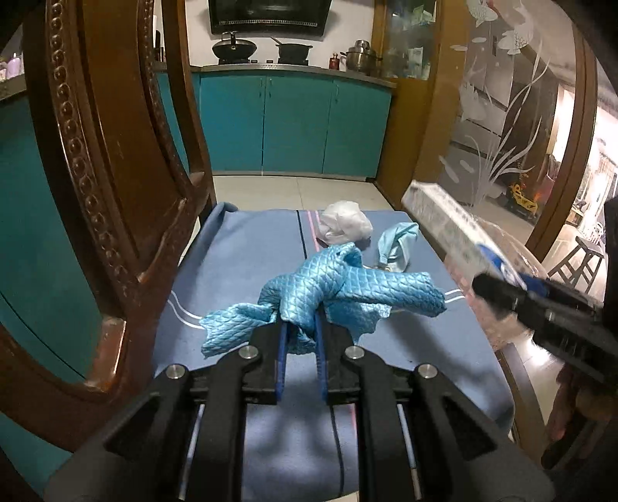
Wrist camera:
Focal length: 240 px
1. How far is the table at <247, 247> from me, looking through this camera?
35.4 cm or so.
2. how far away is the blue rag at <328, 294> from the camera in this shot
Somewhere near 10.8 cm.
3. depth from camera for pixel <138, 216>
I'd say 16.7 cm.
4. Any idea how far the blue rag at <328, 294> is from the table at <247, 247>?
26.3 cm
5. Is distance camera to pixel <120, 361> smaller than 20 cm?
yep
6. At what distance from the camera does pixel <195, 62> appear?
131.6 cm or so.
